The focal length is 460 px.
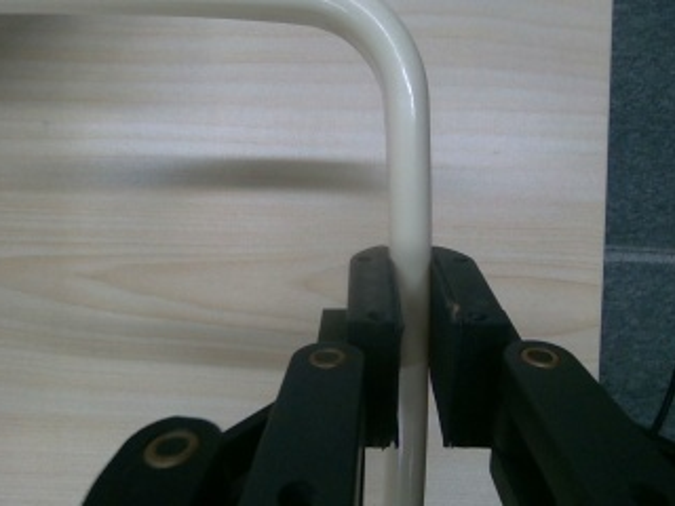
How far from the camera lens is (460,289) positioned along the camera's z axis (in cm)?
8.4

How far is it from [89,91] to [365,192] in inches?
5.13

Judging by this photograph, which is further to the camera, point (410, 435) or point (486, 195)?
point (486, 195)

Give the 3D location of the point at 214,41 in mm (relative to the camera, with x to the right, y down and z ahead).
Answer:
(-54, -93, 204)

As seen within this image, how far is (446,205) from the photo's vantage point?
0.642 feet

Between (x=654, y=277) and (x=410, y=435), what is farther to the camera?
(x=654, y=277)

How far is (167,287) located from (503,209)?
151 millimetres

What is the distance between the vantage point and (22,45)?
211 millimetres

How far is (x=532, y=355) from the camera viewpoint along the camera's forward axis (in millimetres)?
71

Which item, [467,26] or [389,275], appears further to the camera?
[467,26]

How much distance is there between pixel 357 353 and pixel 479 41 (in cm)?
17.2

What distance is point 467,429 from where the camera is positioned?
7.8 cm

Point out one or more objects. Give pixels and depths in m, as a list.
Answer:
- cream bar [408, 190]: 0.089 m

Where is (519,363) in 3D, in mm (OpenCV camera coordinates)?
(28, 17, 68)

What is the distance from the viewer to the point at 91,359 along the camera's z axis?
21.1 cm

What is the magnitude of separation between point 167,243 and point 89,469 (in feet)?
0.355

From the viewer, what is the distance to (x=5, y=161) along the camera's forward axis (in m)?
0.213

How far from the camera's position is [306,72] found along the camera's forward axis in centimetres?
20.0
